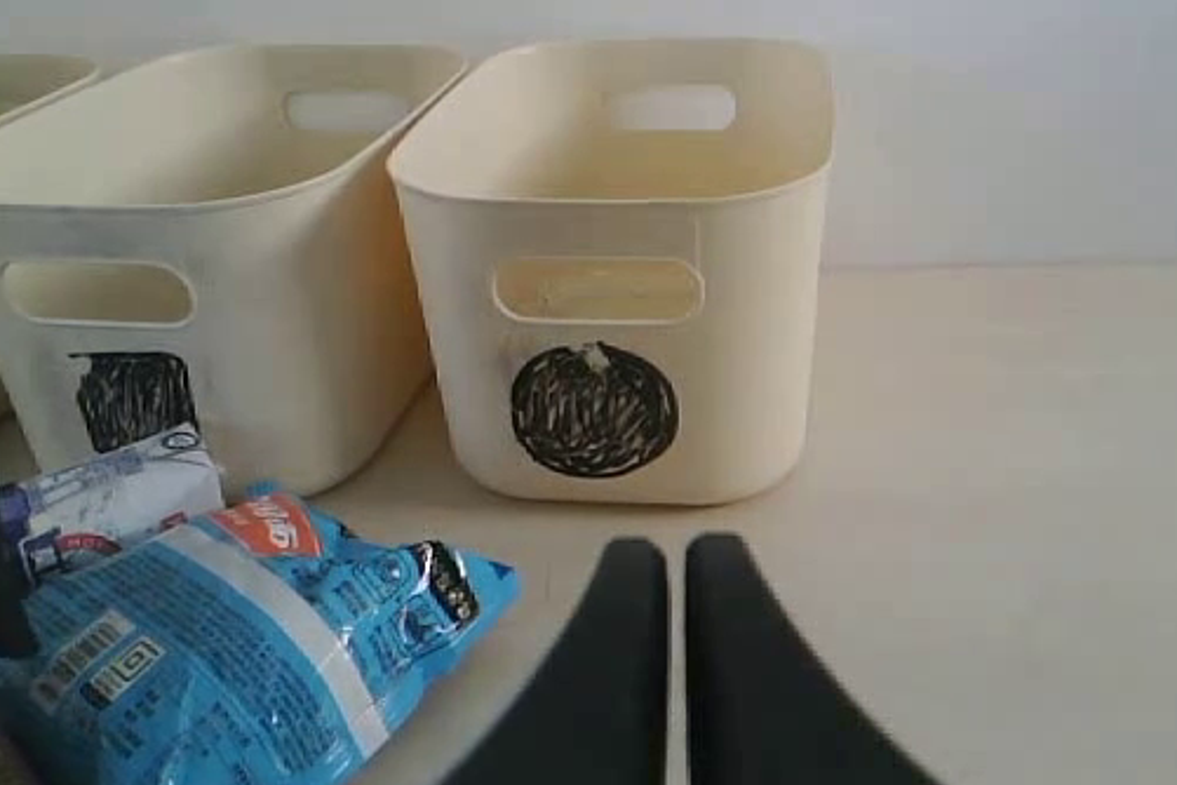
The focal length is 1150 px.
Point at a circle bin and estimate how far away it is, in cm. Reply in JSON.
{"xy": [574, 372], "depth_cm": 45.3}
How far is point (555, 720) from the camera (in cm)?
8.1
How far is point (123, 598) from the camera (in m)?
0.36
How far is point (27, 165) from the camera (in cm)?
51.8
